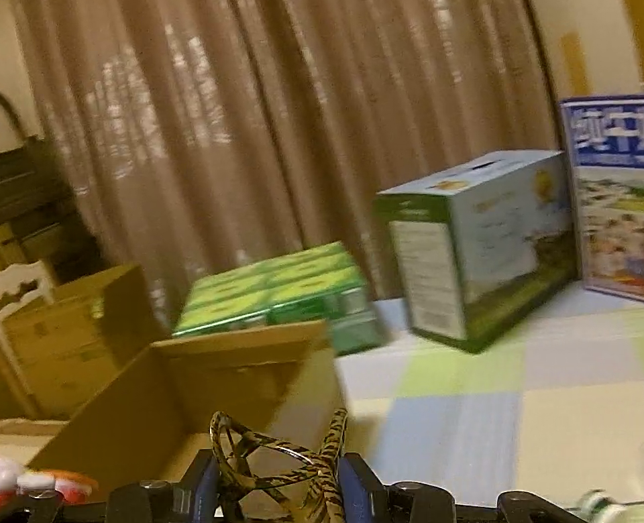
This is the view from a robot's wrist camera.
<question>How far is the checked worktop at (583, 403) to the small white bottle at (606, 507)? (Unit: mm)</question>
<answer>176</answer>
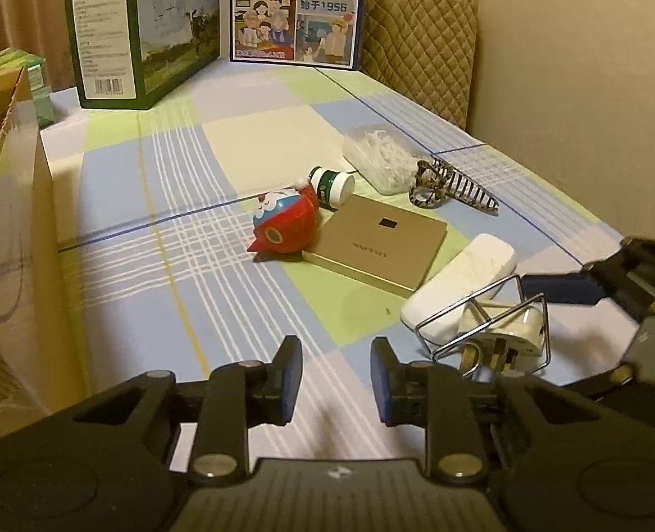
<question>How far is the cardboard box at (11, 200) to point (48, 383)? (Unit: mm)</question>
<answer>94</answer>
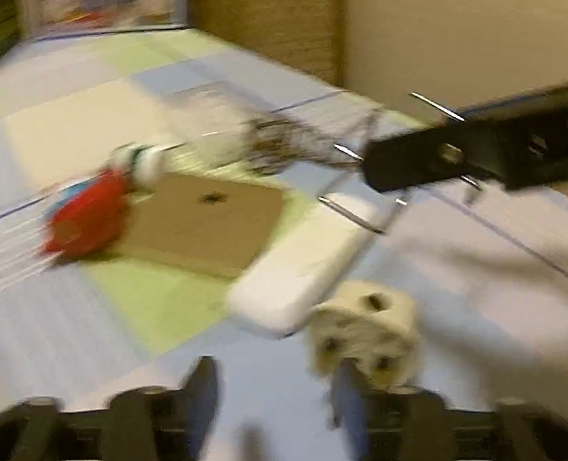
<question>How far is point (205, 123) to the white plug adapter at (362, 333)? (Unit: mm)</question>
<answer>245</answer>
